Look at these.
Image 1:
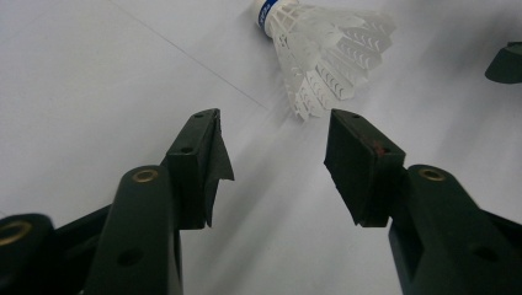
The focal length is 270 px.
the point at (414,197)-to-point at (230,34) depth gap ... 17.9 centimeters
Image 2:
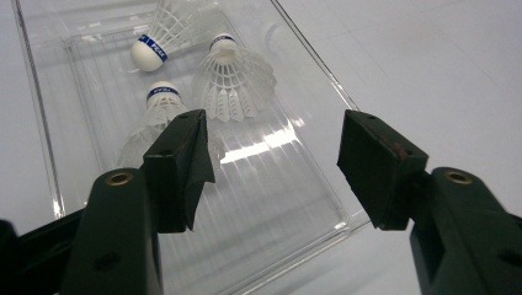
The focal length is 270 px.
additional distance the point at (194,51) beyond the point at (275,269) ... 11.3 centimeters
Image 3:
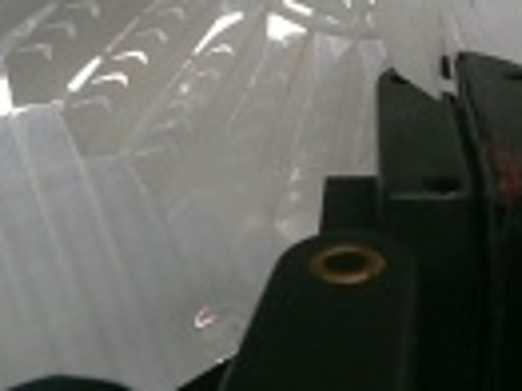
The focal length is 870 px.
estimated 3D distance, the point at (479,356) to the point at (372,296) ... 2.0 centimeters
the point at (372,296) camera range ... 7.5 centimeters
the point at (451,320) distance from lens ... 8.8 centimeters
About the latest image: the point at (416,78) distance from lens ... 12.5 centimeters
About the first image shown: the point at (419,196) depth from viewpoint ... 7.0 centimeters
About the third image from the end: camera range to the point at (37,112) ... 14.7 centimeters
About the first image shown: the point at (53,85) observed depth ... 15.7 centimeters
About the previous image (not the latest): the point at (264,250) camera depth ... 25.3 centimeters
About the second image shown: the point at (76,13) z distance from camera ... 33.6 centimeters
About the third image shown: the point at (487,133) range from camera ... 9.8 centimeters
